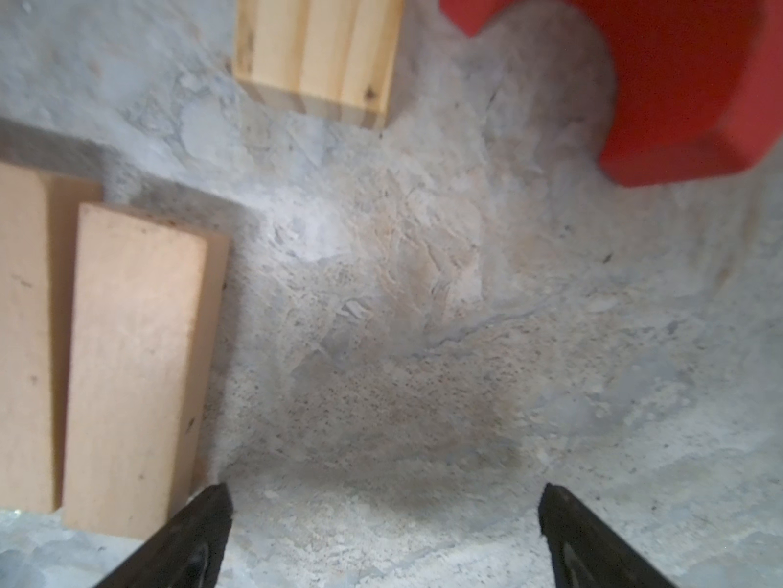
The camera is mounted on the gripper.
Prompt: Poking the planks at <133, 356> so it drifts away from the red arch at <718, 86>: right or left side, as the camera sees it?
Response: right

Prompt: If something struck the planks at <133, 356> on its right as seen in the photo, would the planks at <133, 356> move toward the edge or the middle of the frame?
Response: the edge

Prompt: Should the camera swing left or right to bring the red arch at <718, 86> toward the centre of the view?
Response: right

